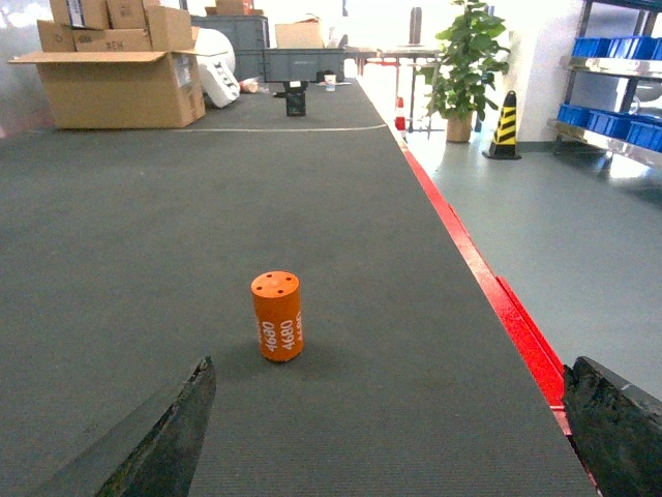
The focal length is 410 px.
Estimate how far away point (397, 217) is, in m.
0.734
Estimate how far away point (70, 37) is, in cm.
136.6
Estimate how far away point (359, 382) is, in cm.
38.0
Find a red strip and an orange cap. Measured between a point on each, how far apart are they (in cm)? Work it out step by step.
Red strip: at (545, 367), depth: about 38.9 cm
Orange cap: at (276, 299), depth: about 36.7 cm
Gap in the image plane: about 25.9 cm
Depth gap = 38.9 - 36.7 = 2.2 cm
Total distance = sqrt(gap in the image plane^2 + depth gap^2) = sqrt(25.9^2 + 2.2^2) = 26.0 cm
